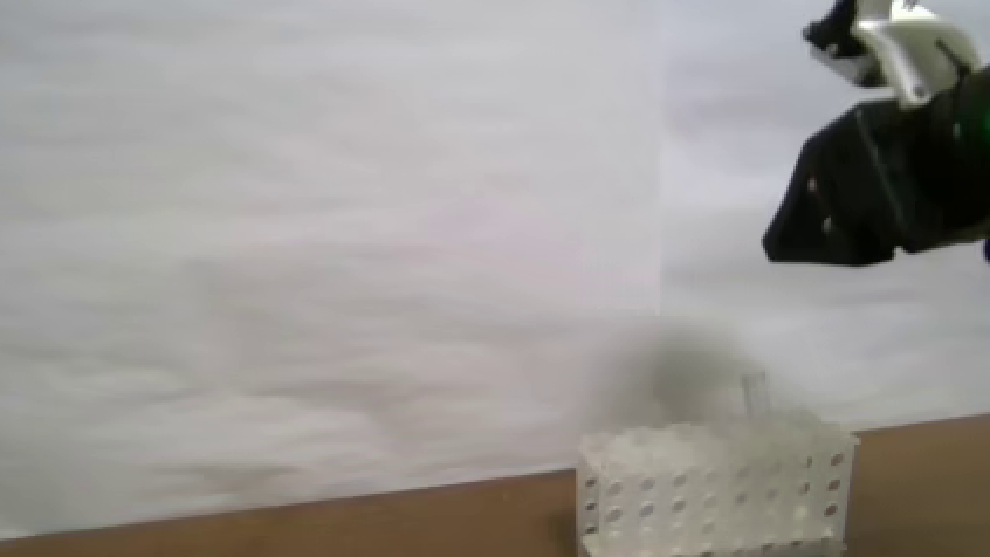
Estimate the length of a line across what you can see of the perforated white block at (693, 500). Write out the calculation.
Actual size ≈ 18.7 cm
Edge pixels: (577, 517), (851, 478)
Size in pixels = √((851 − 577)² + (517 − 478)²) = 277 px
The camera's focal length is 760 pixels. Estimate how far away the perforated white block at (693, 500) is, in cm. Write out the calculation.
Distance from the camera = focal length × actual size / size in pixels = 760 × 18.7 / 277 = 51.3 cm
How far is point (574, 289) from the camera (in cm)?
63.5
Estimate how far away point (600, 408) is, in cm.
67.4
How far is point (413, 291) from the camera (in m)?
0.617
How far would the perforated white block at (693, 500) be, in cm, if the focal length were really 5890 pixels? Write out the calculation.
Distance from the camera = focal length × actual size / size in pixels = 5890 × 18.7 / 277 = 397.6 cm
